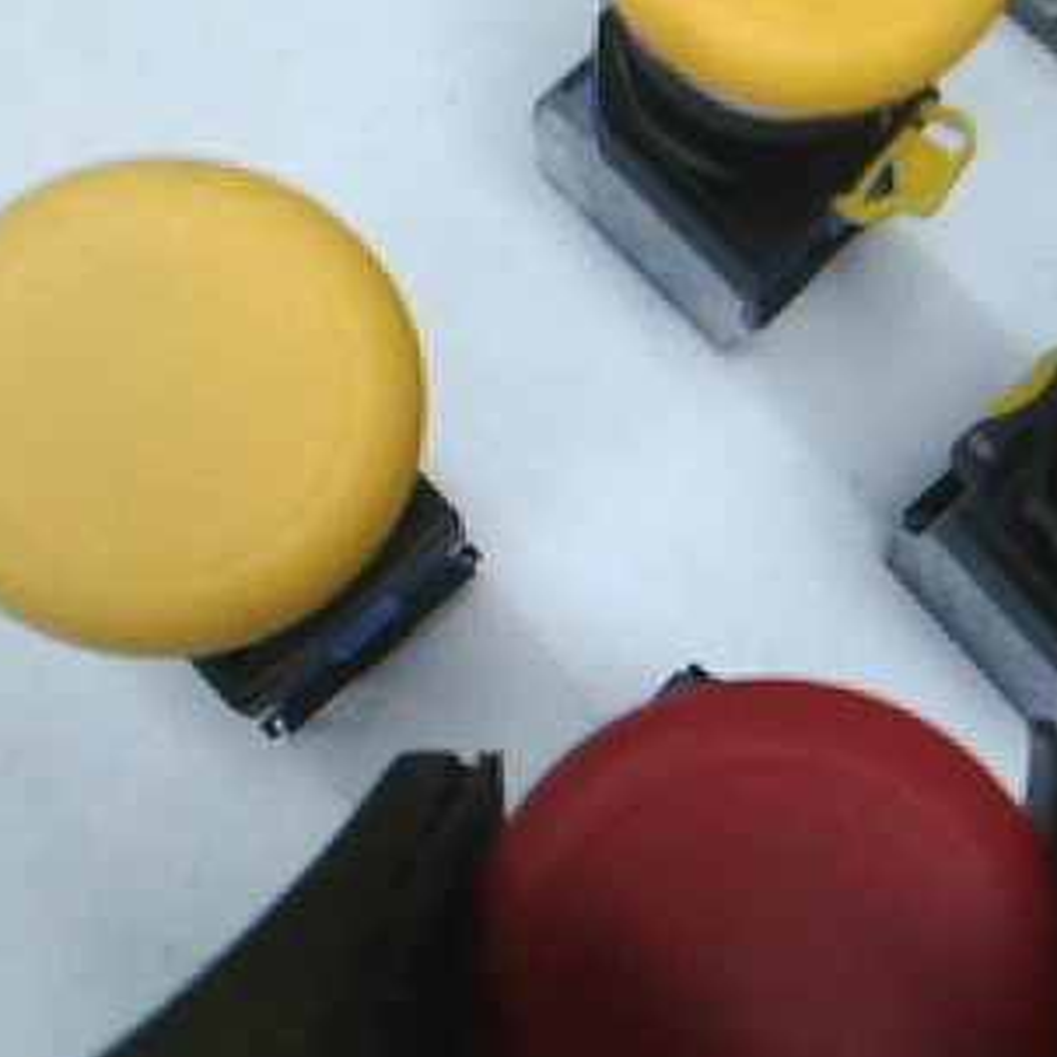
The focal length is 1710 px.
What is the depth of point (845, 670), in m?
0.21
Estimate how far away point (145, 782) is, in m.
0.20
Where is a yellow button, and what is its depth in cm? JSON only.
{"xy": [166, 369], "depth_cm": 12.9}
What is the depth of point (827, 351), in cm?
21.7
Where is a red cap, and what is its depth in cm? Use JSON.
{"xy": [771, 953], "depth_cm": 10.3}
